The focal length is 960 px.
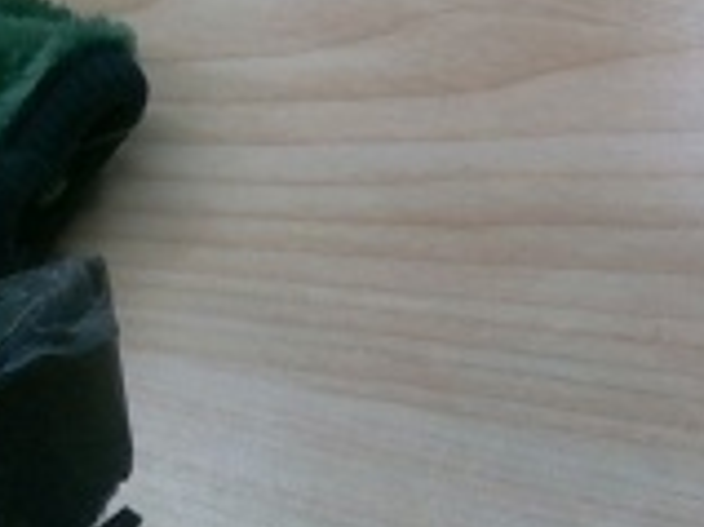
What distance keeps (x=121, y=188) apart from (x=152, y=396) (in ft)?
0.144

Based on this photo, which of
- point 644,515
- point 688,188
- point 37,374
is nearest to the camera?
point 37,374

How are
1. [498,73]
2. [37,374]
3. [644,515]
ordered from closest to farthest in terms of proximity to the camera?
[37,374]
[644,515]
[498,73]

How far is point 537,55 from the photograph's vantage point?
0.572 feet

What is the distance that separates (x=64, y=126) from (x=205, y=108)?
35 mm

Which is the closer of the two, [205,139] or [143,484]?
[143,484]

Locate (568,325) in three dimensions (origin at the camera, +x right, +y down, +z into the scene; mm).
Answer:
(32, 9, 138)

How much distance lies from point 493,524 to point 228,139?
0.087 metres

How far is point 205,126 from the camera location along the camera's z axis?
0.589ft

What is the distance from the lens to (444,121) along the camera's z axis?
6.64 inches

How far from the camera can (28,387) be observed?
76 millimetres

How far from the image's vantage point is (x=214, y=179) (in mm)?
171

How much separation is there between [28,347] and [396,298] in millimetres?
76

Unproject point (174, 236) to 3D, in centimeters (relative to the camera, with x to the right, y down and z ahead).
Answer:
(-2.8, -0.4, 16.4)

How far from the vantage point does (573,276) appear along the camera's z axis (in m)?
0.143

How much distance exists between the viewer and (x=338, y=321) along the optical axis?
5.79 inches

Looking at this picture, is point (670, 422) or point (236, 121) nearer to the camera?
point (670, 422)

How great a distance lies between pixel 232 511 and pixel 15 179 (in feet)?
0.185

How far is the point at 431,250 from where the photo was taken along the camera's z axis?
0.498 ft

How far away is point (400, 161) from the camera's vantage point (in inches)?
6.49

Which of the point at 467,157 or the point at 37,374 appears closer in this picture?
the point at 37,374

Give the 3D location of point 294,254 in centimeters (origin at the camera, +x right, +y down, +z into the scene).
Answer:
(-0.8, -0.1, 15.7)
